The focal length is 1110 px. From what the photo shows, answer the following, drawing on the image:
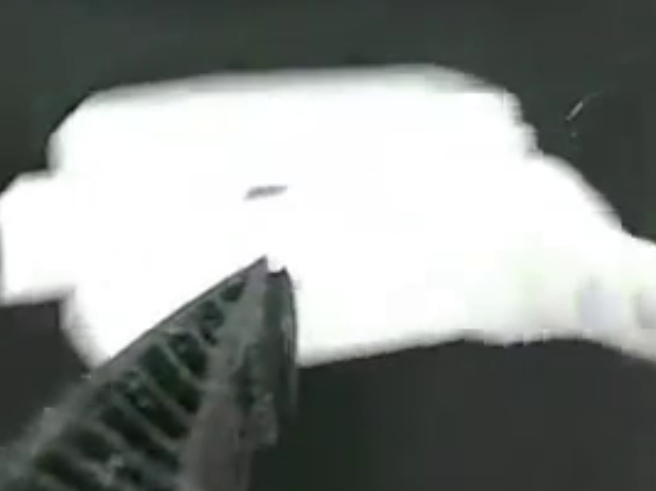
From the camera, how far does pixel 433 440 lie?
162 millimetres

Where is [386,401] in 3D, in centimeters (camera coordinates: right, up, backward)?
(0.8, -2.2, -15.8)

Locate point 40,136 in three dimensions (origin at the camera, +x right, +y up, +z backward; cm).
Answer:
(-3.2, 1.2, -12.6)

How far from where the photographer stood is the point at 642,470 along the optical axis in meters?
0.181

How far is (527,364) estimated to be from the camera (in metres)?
0.169

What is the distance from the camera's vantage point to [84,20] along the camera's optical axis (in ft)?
0.417

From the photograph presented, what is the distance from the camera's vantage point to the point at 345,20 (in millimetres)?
144

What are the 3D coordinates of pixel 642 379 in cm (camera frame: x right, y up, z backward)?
(5.1, -2.1, -18.0)

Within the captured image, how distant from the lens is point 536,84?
0.160 metres

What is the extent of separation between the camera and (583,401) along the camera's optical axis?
17.4cm

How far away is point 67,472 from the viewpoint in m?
0.100

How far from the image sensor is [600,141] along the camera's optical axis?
0.166m
